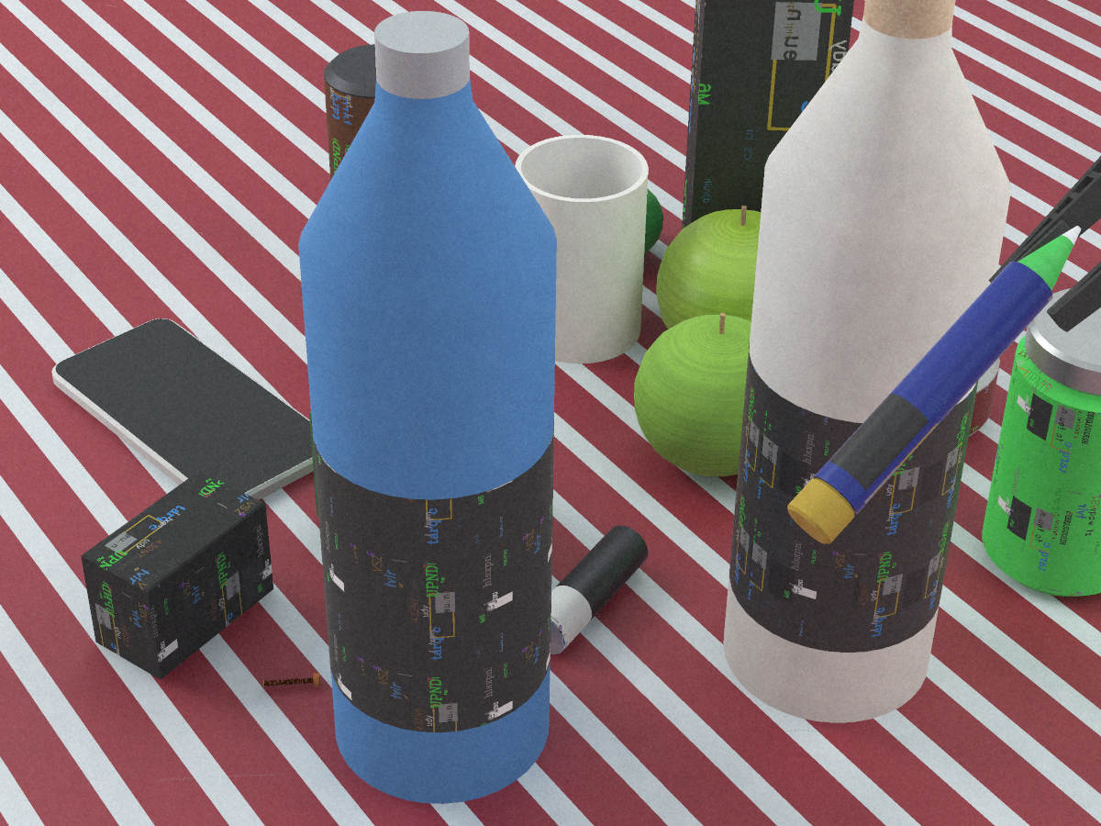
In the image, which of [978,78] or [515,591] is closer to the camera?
[515,591]

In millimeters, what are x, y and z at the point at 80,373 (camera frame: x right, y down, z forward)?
(-235, -20, 997)

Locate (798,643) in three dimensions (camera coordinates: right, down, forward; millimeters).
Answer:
(100, 93, 801)

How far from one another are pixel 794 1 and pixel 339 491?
0.391m

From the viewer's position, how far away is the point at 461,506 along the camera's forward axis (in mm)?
695

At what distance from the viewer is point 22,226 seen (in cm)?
112.3

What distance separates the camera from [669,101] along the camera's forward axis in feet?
4.100

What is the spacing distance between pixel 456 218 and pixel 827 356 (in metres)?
0.156

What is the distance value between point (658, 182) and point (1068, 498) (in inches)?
15.70

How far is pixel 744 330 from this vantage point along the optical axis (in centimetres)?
92.4

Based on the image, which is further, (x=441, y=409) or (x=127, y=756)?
(x=127, y=756)

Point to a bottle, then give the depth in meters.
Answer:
(433, 431), 0.673 meters

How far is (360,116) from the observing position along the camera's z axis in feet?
3.230

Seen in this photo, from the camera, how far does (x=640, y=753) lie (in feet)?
2.648

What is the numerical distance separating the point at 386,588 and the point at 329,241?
5.39 inches

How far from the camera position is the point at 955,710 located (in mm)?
828

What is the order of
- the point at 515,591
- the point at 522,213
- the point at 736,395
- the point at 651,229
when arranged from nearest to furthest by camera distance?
the point at 522,213, the point at 515,591, the point at 736,395, the point at 651,229

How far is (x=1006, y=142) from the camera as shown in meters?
1.213
